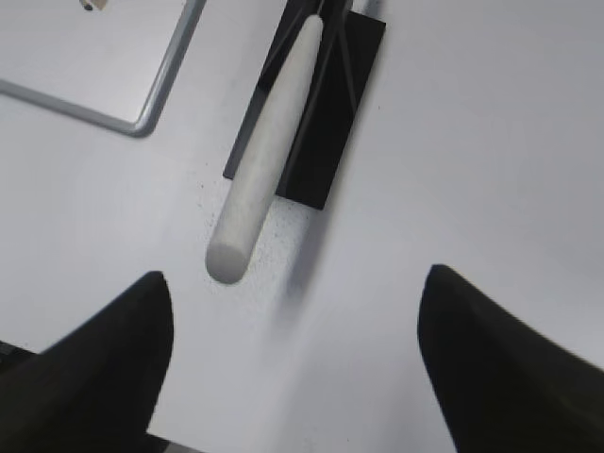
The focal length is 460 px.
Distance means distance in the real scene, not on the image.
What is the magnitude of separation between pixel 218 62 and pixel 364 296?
208 millimetres

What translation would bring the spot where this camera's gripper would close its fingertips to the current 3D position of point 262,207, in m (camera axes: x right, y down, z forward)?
(-0.016, -0.026, 0.076)

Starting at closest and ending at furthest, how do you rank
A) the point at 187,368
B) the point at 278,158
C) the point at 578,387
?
the point at 578,387 → the point at 278,158 → the point at 187,368

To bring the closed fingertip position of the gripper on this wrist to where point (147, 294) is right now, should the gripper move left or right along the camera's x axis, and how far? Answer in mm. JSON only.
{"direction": "left", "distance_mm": 33}

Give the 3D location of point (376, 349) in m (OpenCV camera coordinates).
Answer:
(0.052, 0.101, 0.334)

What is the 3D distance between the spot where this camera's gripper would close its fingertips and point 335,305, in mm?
221

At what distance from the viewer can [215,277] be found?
191 mm

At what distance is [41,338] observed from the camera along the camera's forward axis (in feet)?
1.056

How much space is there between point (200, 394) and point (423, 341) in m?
0.247

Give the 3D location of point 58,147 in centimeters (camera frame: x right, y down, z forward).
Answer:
(-17.8, -4.5, 33.9)

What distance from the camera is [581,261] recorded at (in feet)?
1.148

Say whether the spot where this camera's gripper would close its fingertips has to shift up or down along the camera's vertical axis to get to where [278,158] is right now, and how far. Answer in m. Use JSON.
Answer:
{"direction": "up", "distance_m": 0.048}

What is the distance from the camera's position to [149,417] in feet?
0.346

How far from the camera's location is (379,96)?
0.357 m

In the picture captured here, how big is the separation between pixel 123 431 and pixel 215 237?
10.5 cm

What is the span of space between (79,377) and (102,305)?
27.8 centimetres

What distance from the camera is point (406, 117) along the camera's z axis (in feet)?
1.169

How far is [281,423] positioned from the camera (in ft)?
1.065

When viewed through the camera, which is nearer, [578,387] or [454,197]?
[578,387]

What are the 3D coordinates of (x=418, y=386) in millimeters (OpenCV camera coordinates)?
(82, 127, 333)

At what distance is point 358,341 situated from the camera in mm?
334

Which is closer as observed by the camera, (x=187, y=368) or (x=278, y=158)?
(x=278, y=158)

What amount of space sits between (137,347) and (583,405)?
0.080 m

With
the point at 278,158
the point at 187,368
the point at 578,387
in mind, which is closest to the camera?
the point at 578,387

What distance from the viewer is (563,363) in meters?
0.077

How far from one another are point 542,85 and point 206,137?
263mm
